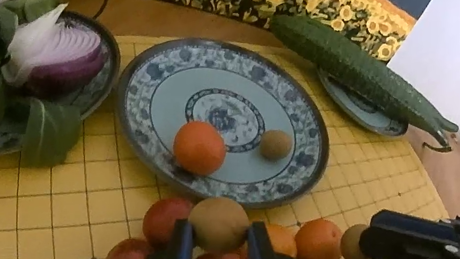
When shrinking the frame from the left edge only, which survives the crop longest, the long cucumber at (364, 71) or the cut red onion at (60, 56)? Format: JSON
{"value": "the long cucumber"}
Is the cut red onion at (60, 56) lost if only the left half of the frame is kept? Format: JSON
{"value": "no"}
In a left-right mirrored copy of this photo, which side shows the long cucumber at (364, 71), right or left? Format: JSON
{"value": "left"}
